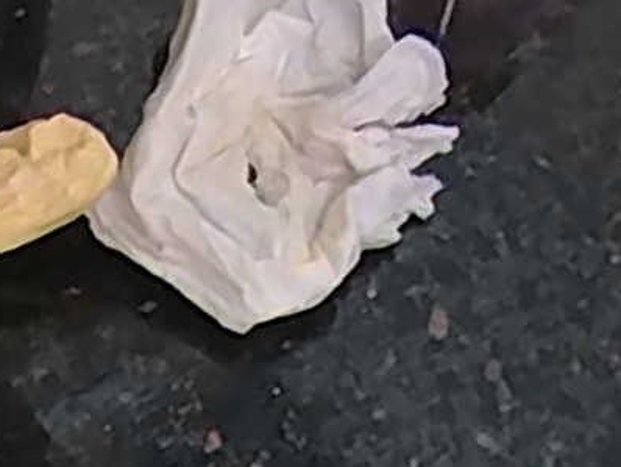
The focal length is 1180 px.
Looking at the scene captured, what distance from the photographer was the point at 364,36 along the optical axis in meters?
0.199

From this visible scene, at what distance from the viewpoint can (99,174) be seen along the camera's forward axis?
171 mm

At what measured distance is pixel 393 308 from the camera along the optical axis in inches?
7.35

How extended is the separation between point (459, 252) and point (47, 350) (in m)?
0.068

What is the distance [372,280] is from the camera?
0.188 meters

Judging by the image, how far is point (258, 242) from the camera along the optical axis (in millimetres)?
175

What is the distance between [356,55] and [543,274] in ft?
0.155

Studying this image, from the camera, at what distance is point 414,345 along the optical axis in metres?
0.183

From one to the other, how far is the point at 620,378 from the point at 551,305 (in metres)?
0.016

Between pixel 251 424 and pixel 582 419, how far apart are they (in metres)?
0.049

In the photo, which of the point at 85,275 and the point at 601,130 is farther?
the point at 601,130

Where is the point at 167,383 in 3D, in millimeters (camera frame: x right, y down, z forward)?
(-21, 22, 173)

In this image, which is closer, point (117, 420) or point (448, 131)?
point (117, 420)

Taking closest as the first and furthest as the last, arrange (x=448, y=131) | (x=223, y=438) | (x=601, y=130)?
(x=223, y=438)
(x=448, y=131)
(x=601, y=130)

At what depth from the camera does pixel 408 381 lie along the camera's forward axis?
0.178 meters

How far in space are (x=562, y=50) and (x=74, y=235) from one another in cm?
10.4

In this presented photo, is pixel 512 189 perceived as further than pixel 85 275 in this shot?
Yes

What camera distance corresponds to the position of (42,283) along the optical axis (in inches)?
7.12

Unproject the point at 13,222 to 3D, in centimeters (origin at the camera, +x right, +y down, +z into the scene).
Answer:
(-4.3, -0.2, 16.9)

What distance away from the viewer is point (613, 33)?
0.239 metres

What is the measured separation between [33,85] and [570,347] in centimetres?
10.1

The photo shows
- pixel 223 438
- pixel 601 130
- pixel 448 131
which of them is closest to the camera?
pixel 223 438

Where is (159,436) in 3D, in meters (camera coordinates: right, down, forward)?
(-0.022, 0.029, 0.167)
